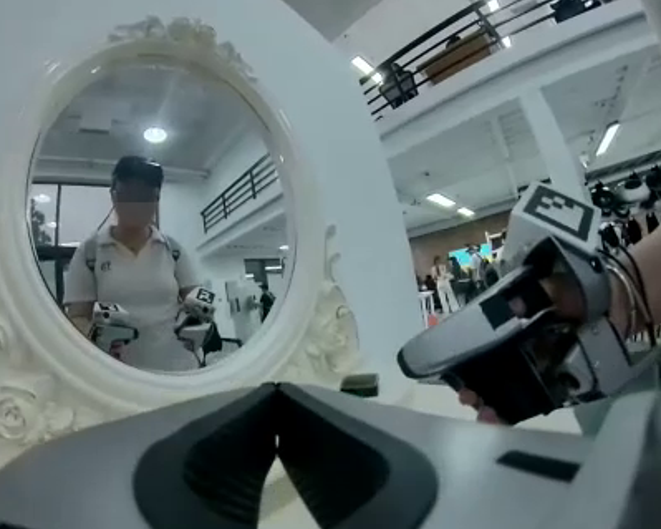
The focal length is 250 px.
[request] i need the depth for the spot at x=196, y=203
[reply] 35.0 cm
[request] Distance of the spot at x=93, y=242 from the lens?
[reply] 22.5 cm
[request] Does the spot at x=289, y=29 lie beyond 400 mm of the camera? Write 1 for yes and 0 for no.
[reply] 1
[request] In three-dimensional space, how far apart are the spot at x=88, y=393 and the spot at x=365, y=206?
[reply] 72.7 cm
